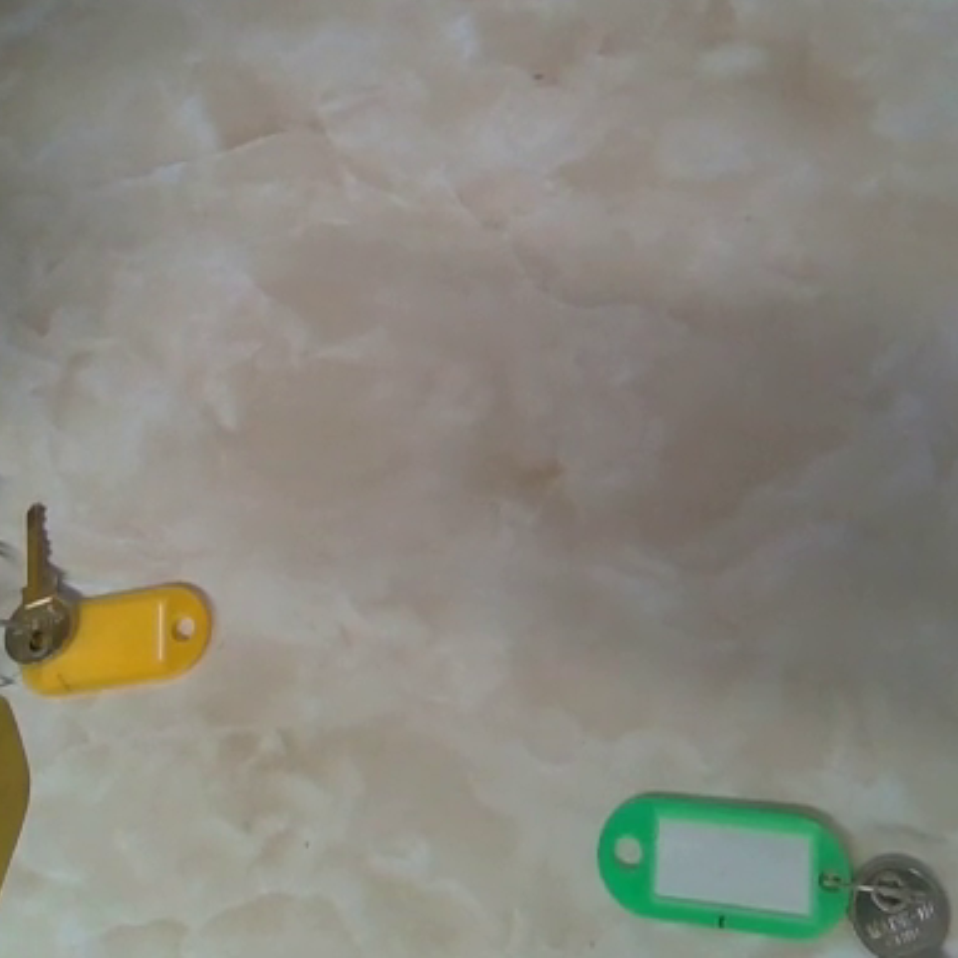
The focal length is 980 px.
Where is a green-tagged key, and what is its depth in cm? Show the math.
Location: (690, 859)
Opposite edges: (601, 844), (850, 882)
Span in pixels = sqrt((850 - 601)^2 + (882 - 844)^2) = 252 px
True span ≈ 4.8 cm
Distance = focal length * true span / span in pixels = 980 * 4.8 / 252 = 18.7 cm
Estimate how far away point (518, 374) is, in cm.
24.6
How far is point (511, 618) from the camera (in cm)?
22.2
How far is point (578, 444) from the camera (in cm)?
23.6
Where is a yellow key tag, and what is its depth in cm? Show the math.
Location: (138, 635)
Opposite edges: (108, 596), (123, 685)
Span in pixels = sqrt((123 - 108)^2 + (685 - 596)^2) = 90 px
True span ≈ 2.2 cm
Distance = focal length * true span / span in pixels = 980 * 2.2 / 90 = 24.0 cm
